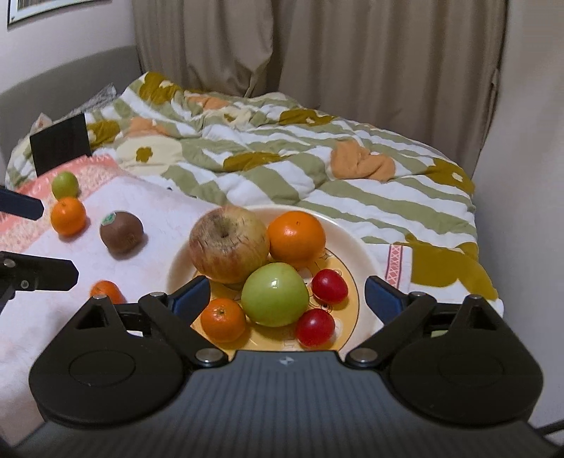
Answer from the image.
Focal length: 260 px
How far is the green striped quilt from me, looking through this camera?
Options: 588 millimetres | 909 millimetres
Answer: 909 millimetres
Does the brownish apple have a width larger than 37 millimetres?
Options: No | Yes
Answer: Yes
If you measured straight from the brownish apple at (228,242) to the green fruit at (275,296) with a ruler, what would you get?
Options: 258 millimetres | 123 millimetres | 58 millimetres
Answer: 58 millimetres
